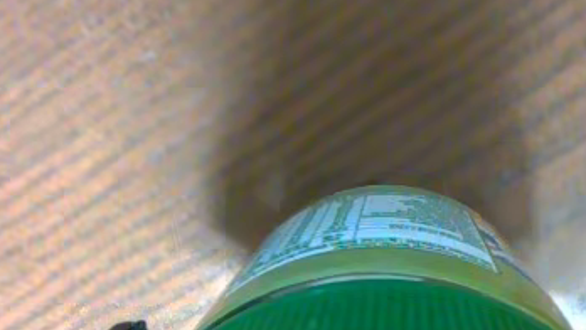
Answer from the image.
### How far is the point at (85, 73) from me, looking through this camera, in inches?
Maybe 5.6 in.

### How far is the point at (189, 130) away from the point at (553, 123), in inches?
That's roughly 3.3 in.

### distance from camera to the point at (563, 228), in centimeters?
Its depth is about 11.4 cm.

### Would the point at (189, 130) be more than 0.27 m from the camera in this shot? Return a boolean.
False

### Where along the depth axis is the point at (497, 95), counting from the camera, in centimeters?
11.5 cm or so.

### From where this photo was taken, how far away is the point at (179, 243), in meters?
It's roughly 0.140 m from the lens.

